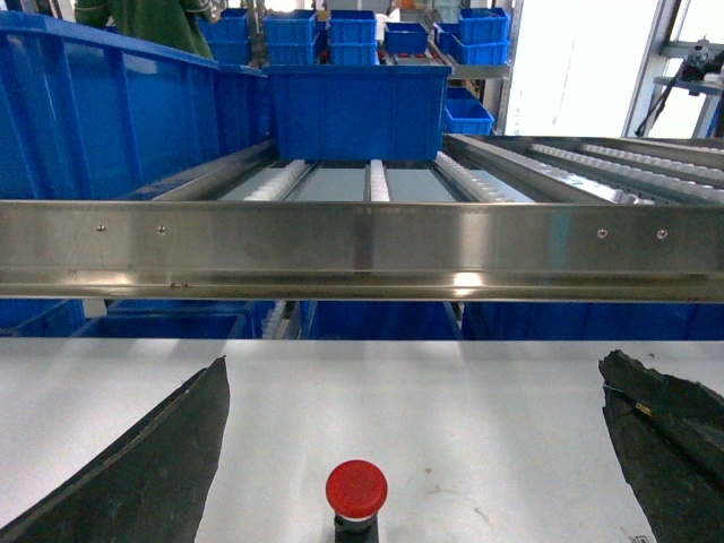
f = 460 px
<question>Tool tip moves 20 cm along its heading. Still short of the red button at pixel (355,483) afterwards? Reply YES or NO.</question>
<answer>NO.</answer>
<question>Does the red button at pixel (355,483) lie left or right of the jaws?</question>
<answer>left</answer>
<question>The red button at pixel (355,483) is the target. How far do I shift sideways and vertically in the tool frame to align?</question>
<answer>Left 1.8 cm, down 18.1 cm.</answer>
